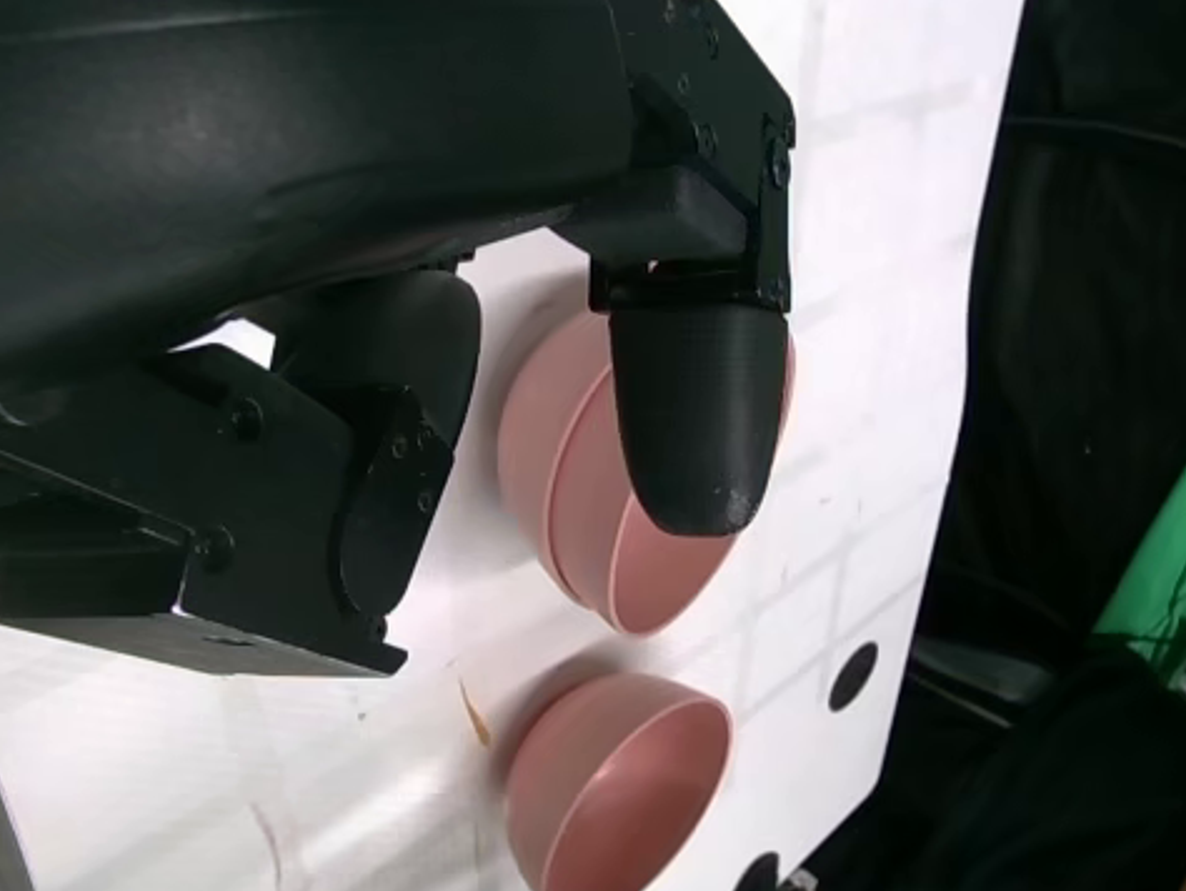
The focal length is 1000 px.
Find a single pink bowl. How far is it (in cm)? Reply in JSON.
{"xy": [619, 799], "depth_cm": 49.8}
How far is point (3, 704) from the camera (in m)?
0.27
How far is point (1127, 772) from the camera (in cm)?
91.2
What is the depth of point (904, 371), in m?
0.59
